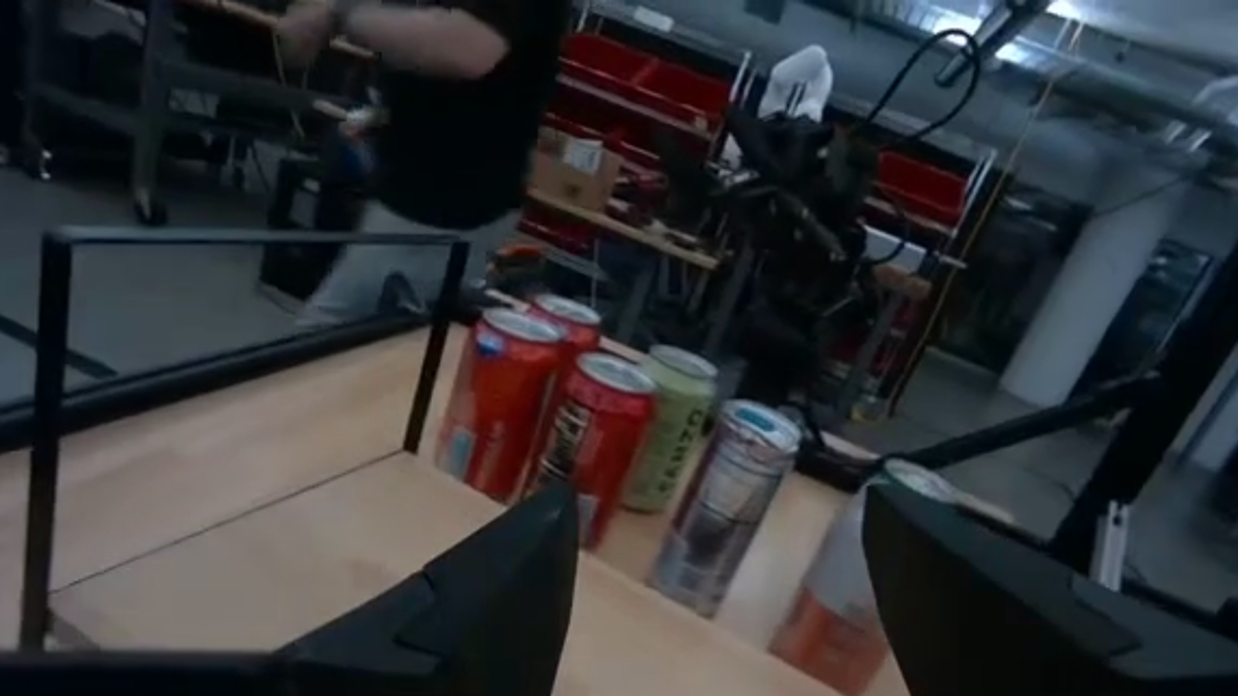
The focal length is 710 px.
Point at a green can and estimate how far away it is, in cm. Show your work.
Pixel: (681, 371)
Edge pixels: (660, 509), (681, 350)
Apparent span = sqrt((681 - 660)^2 + (509 - 350)^2) = 160 px
True span: about 12.7 cm
Depth = focal length * true span / apparent span = 710 * 12.7 / 160 = 56.4 cm
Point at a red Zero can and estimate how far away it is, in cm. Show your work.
Pixel: (603, 415)
Edge pixels: (549, 432), (632, 464)
Apparent span = sqrt((632 - 549)^2 + (464 - 432)^2) = 89 px
True span: about 5.7 cm
Depth = focal length * true span / apparent span = 710 * 5.7 / 89 = 45.5 cm
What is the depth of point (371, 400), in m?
0.567
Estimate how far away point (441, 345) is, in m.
0.409
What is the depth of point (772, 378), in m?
0.761
